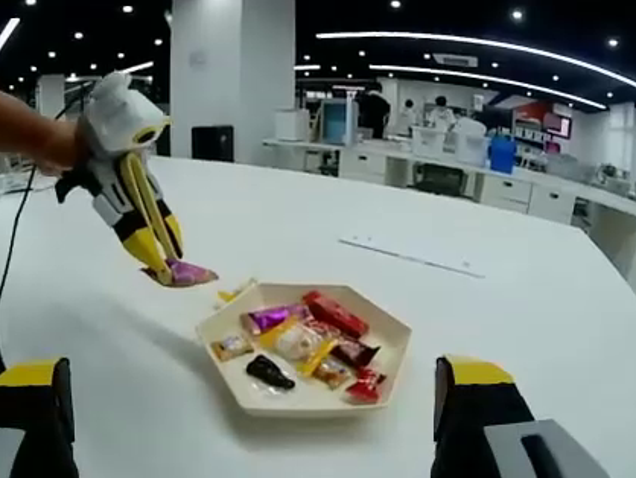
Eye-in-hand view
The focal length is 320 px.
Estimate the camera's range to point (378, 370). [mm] 303
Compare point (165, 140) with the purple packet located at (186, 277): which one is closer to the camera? purple packet located at (186, 277)
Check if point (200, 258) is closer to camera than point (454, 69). yep
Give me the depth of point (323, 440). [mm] 227
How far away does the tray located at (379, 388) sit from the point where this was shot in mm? 273
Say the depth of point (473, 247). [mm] 662
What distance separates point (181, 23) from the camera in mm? 2598
